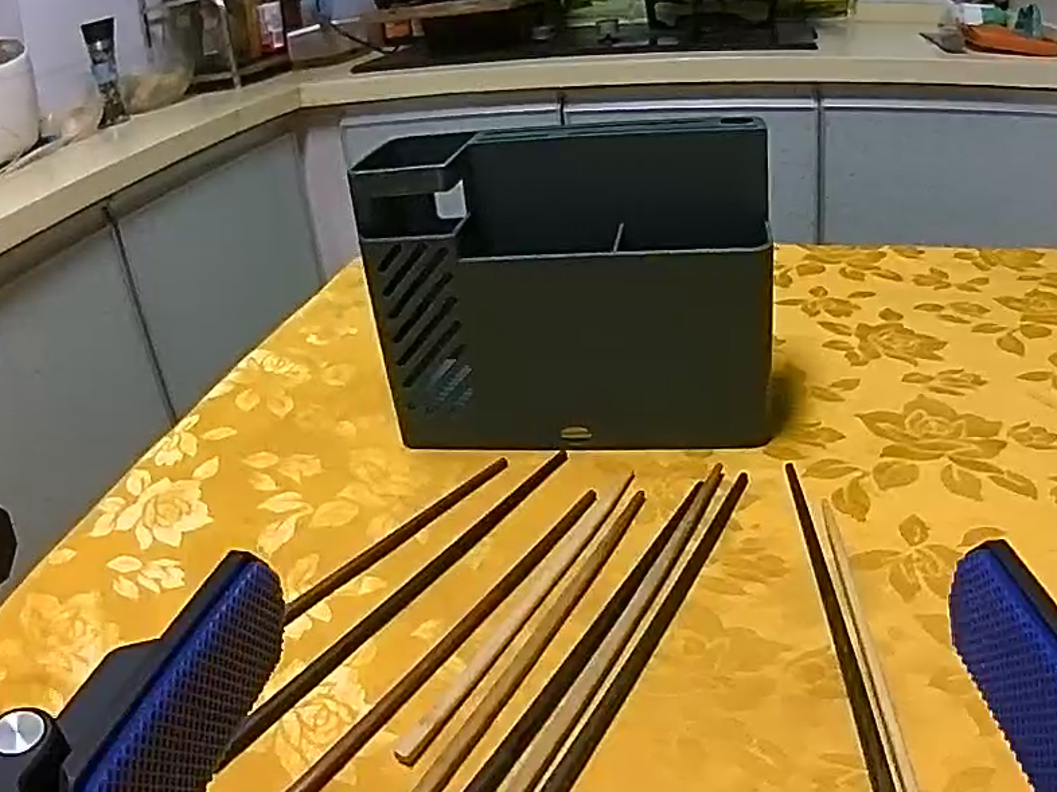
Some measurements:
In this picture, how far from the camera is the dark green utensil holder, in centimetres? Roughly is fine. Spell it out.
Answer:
Thirty-eight centimetres.
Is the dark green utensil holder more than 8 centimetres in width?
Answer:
Yes.
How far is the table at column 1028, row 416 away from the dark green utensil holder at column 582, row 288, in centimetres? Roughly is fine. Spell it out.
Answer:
Twenty-seven centimetres.
